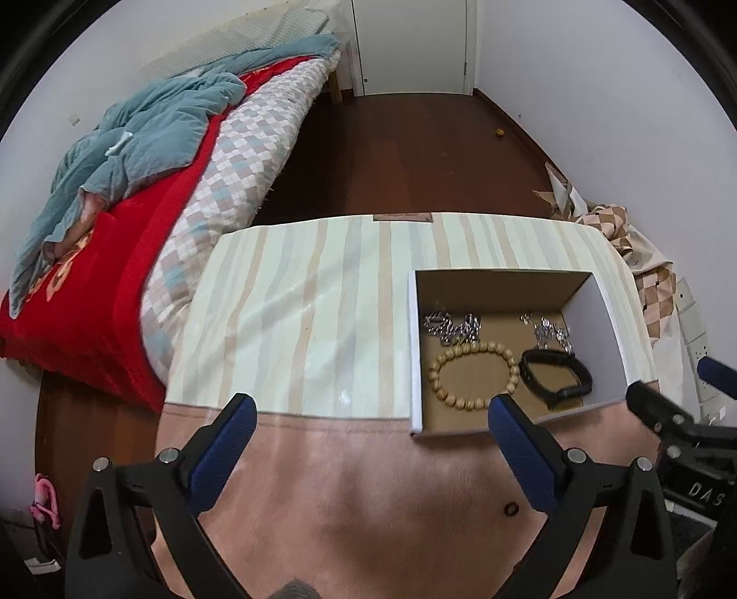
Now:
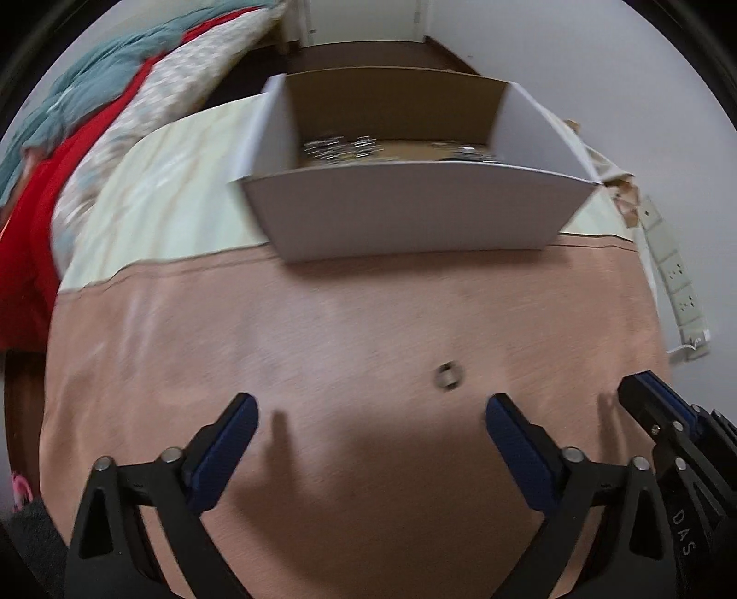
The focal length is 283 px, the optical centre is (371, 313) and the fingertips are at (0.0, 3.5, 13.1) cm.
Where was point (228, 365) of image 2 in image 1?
[374, 505]
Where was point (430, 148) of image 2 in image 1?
[520, 324]
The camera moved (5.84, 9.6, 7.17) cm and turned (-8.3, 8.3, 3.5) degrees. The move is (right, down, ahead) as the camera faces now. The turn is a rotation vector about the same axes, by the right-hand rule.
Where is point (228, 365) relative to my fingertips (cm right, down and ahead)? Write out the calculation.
In image 1: (374, 505)
Lens distortion: too large to triangulate
Depth by eye: about 13.5 cm
Right of the camera: about -7.6 cm
Down from the camera: about 2.8 cm
Offset = (right, down, depth) - fingertips = (-7.6, 2.8, 13.5) - (0.0, 3.5, 13.1) = (-7.6, -0.7, 0.4) cm
Between the fingers? no
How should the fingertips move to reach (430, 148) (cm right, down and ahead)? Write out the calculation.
In image 1: (520, 324)
Lens distortion: too large to triangulate
Depth by eye: about 19.4 cm
Right of the camera: about 4.7 cm
Down from the camera: about -13.1 cm
Offset = (right, down, depth) - fingertips = (4.7, -13.1, 19.4) - (0.0, 3.5, 13.1) = (4.7, -16.6, 6.3) cm
Between the fingers? no
